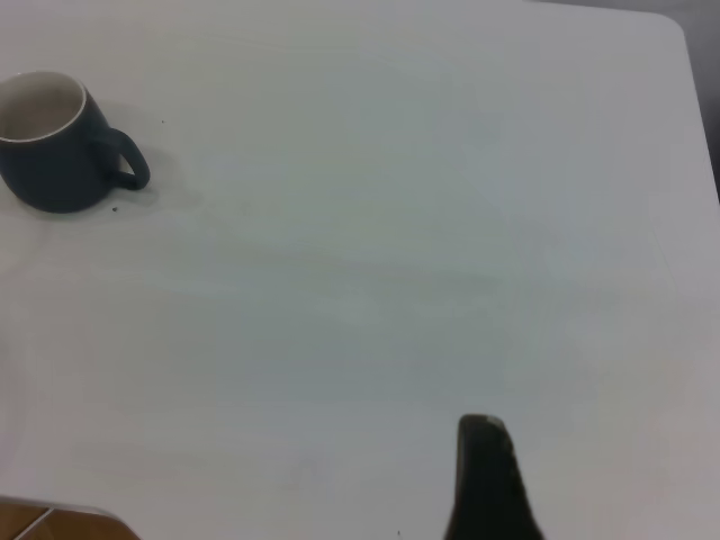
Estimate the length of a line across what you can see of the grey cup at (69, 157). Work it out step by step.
Physical size ≈ 10.8 cm
Opposite edges: (38, 71), (87, 207)
Apparent size = sqrt((87 - 38)^2 + (207 - 71)^2) = 145 px
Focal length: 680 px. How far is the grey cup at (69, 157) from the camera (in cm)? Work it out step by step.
Distance = focal length * physical size / apparent size = 680 * 10.8 / 145 = 50.6 cm
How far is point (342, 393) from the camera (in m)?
0.48
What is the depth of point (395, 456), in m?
0.46
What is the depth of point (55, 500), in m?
0.44
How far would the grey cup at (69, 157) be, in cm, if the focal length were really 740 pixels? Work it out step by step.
Distance = focal length * physical size / apparent size = 740 * 10.8 / 145 = 55.1 cm
